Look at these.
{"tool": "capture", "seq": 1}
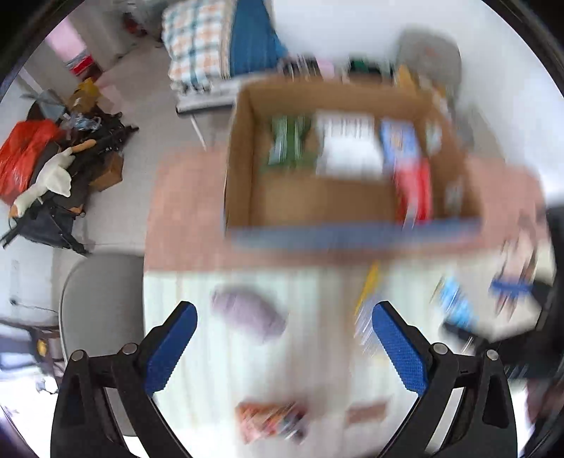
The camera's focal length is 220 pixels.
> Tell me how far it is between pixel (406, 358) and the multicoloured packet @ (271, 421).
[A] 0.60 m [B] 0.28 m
[B] 0.28 m
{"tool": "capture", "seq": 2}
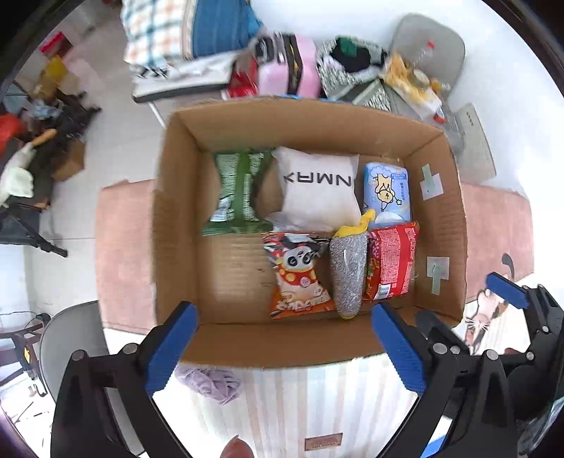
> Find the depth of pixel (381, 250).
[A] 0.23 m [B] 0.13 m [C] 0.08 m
[A] 0.23 m
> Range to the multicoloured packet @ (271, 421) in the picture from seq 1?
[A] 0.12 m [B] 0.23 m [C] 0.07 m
[B] 0.23 m
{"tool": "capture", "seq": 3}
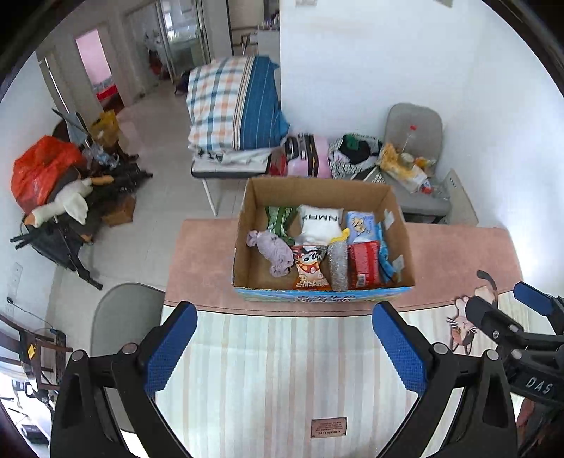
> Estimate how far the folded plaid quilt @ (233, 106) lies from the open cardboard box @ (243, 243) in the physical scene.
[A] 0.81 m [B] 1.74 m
[A] 0.81 m
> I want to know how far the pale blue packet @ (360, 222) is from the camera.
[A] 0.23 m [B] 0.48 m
[B] 0.48 m
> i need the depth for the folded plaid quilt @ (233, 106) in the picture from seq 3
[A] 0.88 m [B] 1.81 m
[A] 0.88 m
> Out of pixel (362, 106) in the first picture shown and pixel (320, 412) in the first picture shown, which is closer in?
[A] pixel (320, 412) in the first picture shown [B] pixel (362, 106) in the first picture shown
[A] pixel (320, 412) in the first picture shown
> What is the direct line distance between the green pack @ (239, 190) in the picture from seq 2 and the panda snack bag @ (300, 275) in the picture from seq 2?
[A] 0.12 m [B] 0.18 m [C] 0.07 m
[A] 0.12 m
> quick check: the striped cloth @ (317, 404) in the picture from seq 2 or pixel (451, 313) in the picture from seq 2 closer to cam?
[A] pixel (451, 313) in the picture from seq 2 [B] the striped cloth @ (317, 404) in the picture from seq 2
[A] pixel (451, 313) in the picture from seq 2
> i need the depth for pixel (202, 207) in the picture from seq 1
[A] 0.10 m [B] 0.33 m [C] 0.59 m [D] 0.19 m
[B] 0.33 m
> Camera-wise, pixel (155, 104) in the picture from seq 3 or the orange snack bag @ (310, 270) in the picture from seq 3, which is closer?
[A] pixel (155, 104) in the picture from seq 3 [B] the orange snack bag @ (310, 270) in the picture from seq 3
[B] the orange snack bag @ (310, 270) in the picture from seq 3
